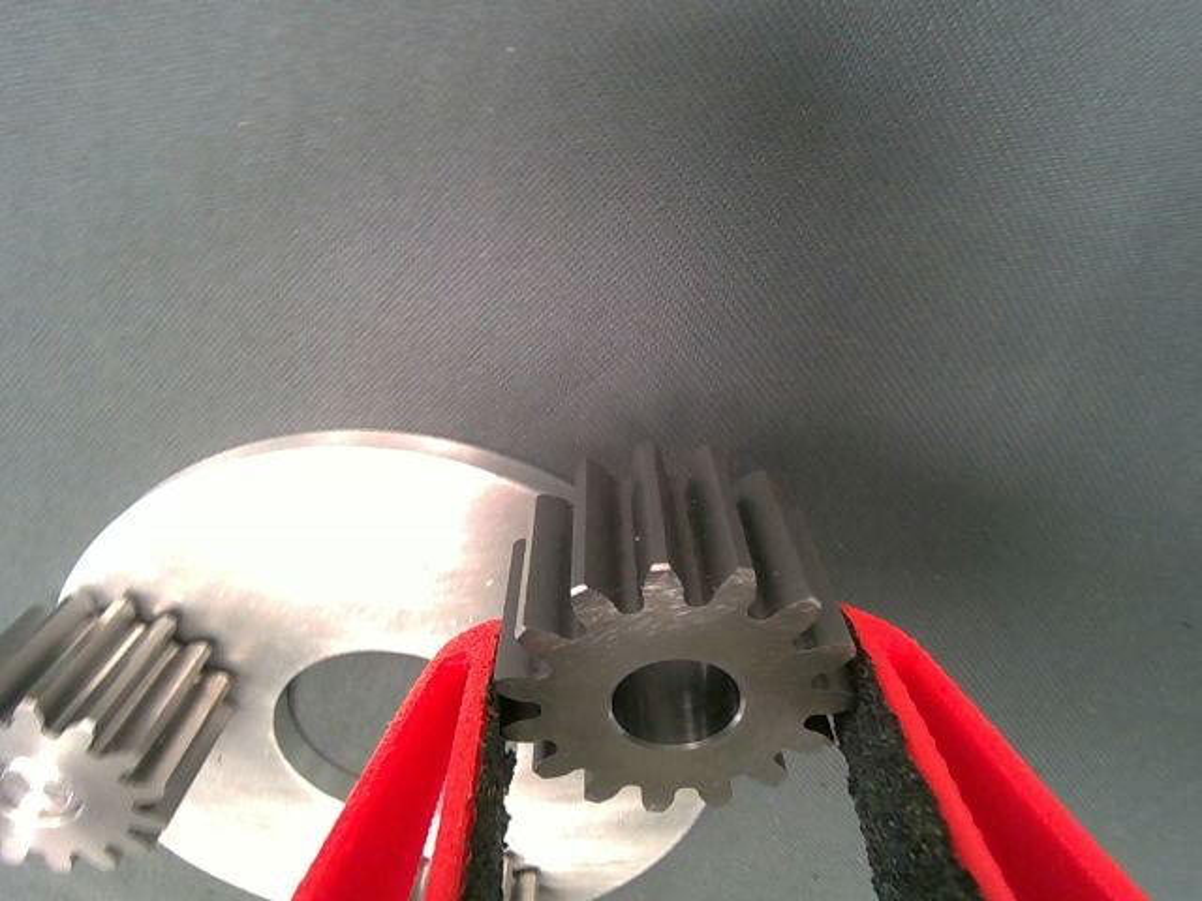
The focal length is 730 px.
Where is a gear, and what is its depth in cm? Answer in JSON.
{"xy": [673, 656], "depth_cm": 7.9}
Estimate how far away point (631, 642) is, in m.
0.078
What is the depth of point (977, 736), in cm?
7.0
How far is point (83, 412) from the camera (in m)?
0.125
